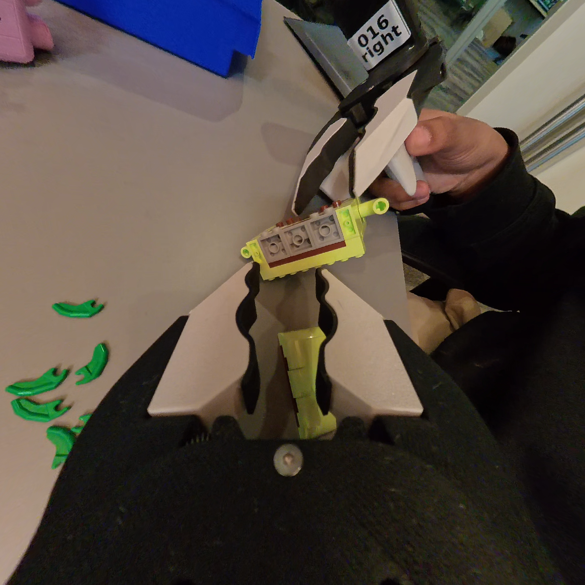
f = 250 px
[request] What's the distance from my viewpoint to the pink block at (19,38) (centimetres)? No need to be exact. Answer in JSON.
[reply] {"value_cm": 14}
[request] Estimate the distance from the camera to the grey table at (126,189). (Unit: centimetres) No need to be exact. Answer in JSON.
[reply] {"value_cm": 15}
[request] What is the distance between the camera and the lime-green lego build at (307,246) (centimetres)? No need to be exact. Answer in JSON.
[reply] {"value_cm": 14}
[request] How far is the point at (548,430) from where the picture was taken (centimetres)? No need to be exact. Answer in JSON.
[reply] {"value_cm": 16}
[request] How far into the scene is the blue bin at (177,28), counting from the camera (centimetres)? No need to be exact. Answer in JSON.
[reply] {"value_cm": 20}
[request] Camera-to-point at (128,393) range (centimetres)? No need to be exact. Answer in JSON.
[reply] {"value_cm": 7}
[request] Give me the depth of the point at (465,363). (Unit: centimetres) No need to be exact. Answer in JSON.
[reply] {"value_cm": 22}
